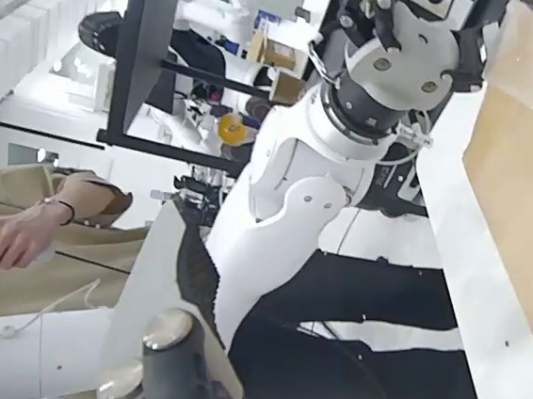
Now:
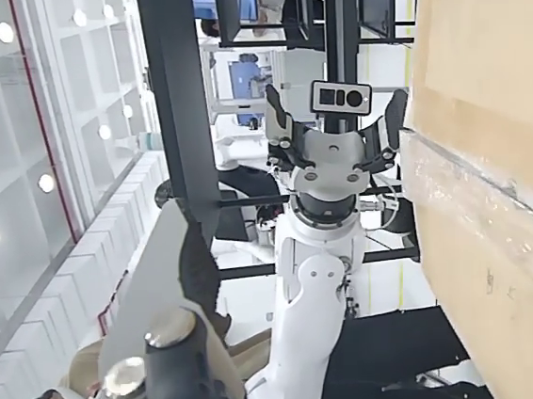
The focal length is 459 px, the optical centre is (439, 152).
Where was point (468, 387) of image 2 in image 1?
[364, 349]
